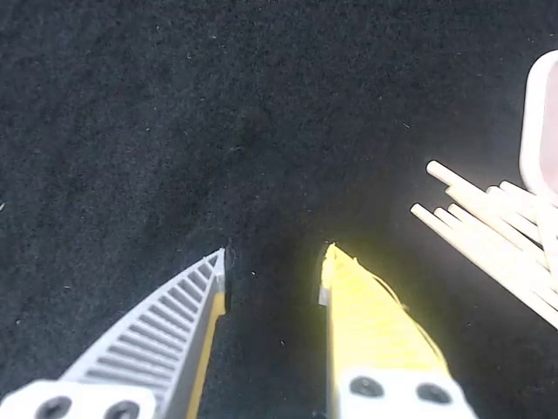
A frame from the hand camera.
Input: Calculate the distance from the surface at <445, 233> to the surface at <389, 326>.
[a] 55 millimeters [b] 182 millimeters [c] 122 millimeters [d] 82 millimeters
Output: d
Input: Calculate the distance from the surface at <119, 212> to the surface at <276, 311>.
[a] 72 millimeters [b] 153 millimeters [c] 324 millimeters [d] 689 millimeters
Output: a
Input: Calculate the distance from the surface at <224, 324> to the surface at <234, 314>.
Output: 5 millimeters
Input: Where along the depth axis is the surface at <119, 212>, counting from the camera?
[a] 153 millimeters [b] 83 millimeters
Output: a
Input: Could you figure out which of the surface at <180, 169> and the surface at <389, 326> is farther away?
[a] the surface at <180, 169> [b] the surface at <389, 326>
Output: a
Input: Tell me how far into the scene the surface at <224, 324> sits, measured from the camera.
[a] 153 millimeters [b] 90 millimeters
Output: a
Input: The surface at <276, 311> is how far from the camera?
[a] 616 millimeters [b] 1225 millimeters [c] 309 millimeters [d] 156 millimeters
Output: d
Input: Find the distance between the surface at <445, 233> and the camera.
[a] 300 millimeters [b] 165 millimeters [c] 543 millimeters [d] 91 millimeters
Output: b
